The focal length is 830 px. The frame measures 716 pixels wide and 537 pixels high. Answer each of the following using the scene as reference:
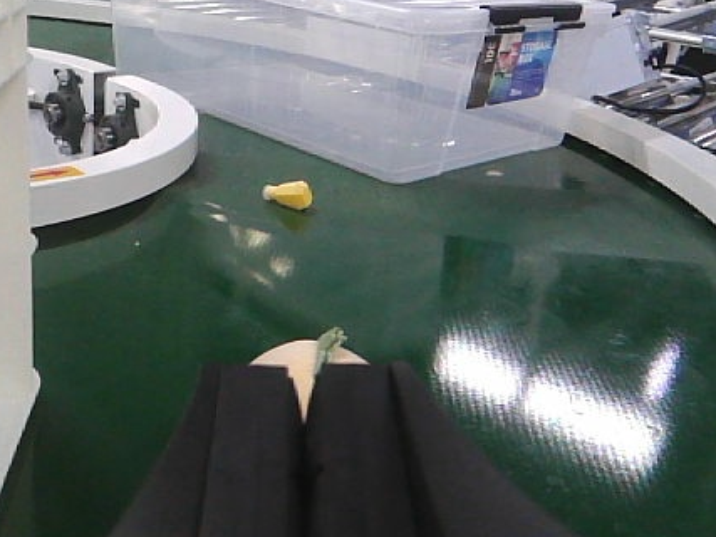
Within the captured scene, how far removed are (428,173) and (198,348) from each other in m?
0.426

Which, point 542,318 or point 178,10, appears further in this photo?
point 178,10

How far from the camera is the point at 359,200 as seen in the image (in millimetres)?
773

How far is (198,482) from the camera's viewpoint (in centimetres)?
9.2

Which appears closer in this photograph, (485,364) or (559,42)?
(485,364)

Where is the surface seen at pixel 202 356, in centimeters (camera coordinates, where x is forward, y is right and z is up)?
(49.0, -9.2, -5.2)

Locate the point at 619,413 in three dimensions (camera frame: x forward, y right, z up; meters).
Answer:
(0.499, 0.149, -0.082)

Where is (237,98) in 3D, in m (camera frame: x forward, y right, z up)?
(0.966, -0.143, 0.202)

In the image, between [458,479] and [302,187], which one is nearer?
[458,479]

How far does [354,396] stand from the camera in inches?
4.28

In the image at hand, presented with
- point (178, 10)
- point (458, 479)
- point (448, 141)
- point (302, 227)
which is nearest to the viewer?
point (458, 479)

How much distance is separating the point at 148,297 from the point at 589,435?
281 mm

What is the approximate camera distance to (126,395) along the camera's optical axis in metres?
0.442

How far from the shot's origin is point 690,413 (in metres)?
0.509

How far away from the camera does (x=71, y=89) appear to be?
985mm

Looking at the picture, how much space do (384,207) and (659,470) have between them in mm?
371

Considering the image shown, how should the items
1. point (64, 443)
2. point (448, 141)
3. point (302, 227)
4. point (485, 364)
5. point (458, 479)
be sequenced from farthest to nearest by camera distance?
point (448, 141) → point (302, 227) → point (485, 364) → point (64, 443) → point (458, 479)

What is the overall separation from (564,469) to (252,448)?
1.228 feet

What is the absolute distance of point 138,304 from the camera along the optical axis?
1.752 ft

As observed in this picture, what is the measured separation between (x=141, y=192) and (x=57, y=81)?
0.408m

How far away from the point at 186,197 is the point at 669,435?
0.428m

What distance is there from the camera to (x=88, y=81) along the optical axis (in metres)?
0.974

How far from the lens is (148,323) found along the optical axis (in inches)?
20.23
